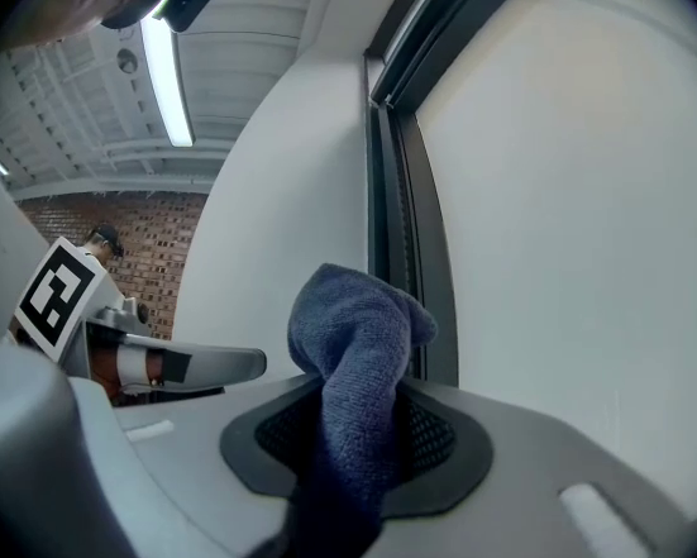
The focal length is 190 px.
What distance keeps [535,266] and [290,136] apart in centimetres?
47.3

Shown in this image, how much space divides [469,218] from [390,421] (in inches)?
10.30

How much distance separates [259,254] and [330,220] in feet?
0.42

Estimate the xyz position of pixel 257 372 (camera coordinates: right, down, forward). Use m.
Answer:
(-0.073, 0.074, 0.136)

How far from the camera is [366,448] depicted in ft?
0.22

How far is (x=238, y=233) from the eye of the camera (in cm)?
26.5

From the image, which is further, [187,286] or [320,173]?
[320,173]

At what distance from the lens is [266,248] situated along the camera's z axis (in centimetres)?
27.3

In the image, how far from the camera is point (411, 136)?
330mm

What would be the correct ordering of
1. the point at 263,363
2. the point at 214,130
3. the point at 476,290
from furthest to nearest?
the point at 214,130, the point at 476,290, the point at 263,363

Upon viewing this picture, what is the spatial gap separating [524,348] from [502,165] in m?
0.22

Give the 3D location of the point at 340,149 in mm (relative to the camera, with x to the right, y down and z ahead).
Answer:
(-20, -287, 381)

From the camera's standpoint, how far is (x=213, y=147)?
125.8 cm

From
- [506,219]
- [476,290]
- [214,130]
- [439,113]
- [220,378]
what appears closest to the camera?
[220,378]

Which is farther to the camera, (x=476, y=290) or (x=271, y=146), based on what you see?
(x=271, y=146)

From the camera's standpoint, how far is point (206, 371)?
0.11 m

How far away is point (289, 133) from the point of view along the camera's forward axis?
350mm

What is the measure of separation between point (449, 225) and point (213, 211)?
0.37 meters

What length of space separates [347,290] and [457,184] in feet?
0.89

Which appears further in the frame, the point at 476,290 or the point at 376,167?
the point at 376,167

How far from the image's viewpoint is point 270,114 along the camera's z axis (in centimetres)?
35.0

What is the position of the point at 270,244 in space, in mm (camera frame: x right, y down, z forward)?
(-118, -52, 277)

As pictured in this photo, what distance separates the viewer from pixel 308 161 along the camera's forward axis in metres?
0.34
